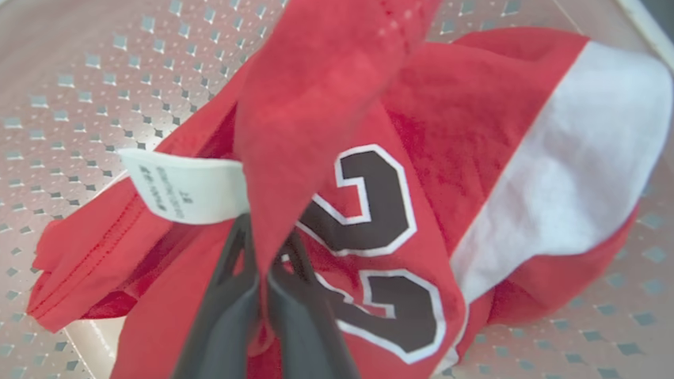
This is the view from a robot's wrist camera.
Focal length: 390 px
<question>What depth does the camera see the surface at (612, 352) at?
[A] 6.2in
[B] 11.5in</question>
<answer>A</answer>
<question>What depth does the camera see the surface at (75, 18) at?
[A] 2.1in
[B] 1.0in
[C] 9.6in
[D] 4.5in</question>
<answer>D</answer>
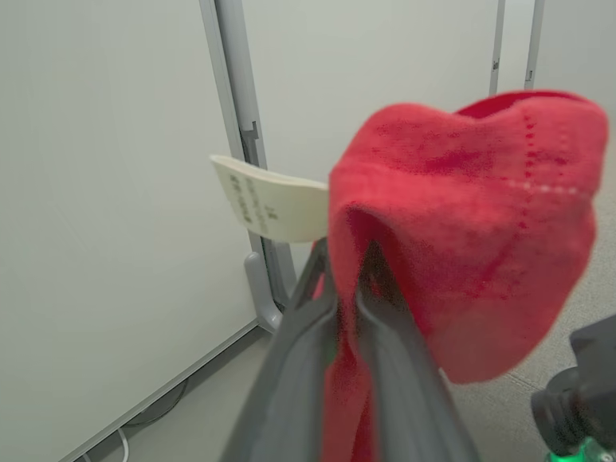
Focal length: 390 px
<question>What depth does the camera see the surface at (103, 24) at?
[A] 20.9in
[B] 9.6in
[C] 45.5in</question>
<answer>A</answer>
<question>What depth does the camera see the surface at (533, 68) at?
[A] 71.2in
[B] 49.2in</question>
<answer>B</answer>
